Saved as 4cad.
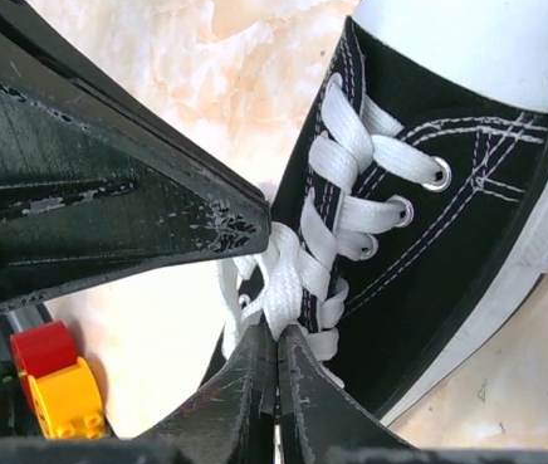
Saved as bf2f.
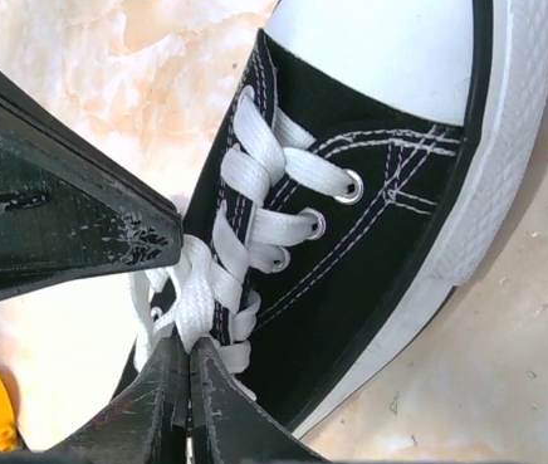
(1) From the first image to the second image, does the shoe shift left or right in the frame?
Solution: left
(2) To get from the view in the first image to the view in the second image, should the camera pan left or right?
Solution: right
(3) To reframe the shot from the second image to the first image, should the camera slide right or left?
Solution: left
